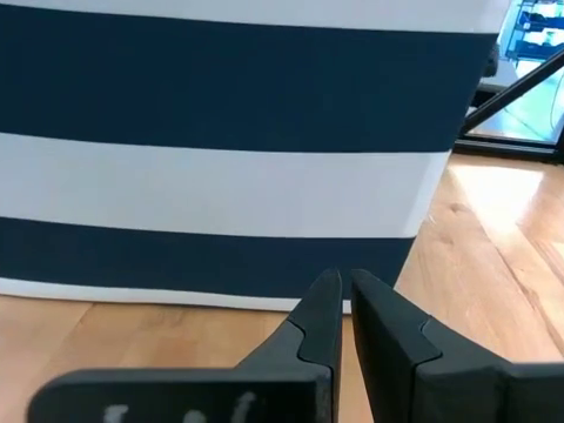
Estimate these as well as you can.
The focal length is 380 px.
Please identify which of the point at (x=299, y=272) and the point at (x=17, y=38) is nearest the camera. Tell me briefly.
It's the point at (x=17, y=38).

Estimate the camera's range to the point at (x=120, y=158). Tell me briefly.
Looks like 8.9 inches.

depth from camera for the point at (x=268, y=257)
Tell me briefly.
10.6 inches from the camera.

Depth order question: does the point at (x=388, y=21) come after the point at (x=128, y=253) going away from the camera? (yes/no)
No.

